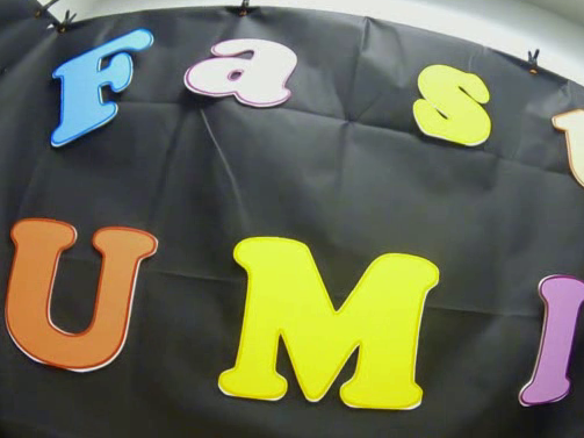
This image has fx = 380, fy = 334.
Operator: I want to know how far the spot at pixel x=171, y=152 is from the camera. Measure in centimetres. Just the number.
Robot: 67.2
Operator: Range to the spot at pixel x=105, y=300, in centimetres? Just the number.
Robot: 56.6
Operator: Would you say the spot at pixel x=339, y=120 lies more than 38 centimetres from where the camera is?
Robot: yes
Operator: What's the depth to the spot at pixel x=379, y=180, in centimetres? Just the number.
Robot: 67.3
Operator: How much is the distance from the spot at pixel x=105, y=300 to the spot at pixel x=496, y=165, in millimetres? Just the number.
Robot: 820
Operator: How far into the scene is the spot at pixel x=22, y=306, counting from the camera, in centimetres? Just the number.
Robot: 54.6
